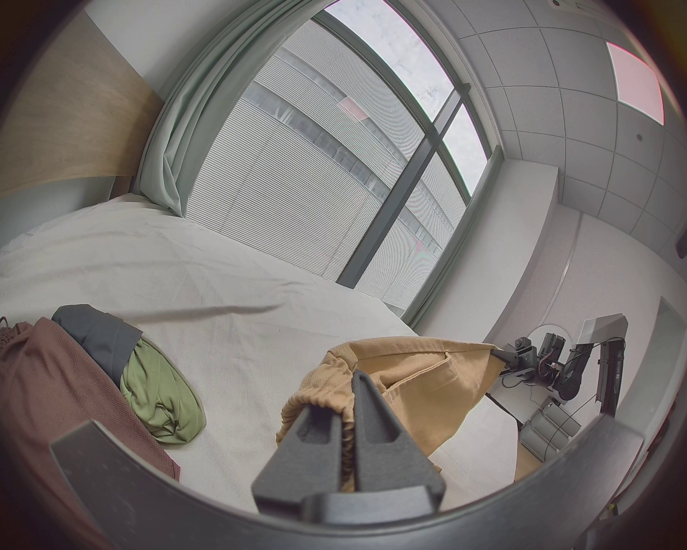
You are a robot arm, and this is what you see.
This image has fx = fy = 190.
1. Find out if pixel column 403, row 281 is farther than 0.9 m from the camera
yes
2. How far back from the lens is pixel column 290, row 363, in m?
0.391 m
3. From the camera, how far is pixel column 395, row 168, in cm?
140.9 cm
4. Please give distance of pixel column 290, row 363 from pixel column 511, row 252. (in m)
2.336 m
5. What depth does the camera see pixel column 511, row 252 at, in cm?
156.7 cm
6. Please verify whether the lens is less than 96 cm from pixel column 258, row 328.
yes
